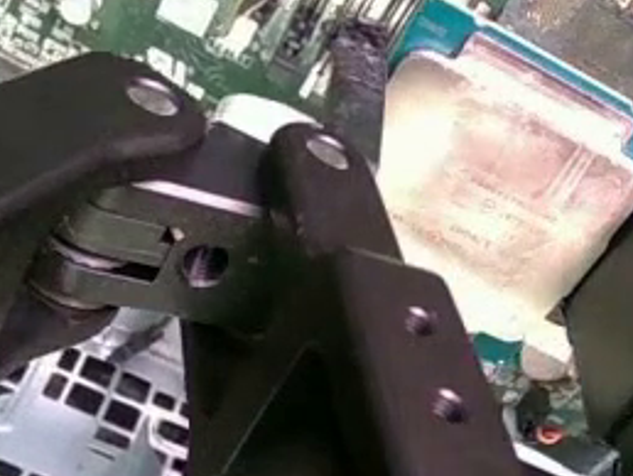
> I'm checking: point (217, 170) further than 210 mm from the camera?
no
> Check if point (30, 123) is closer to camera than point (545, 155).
yes
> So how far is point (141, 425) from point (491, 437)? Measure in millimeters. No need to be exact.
270 mm
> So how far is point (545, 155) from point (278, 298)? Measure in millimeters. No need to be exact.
58 mm
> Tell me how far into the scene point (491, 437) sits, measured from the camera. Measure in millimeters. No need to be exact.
77 mm
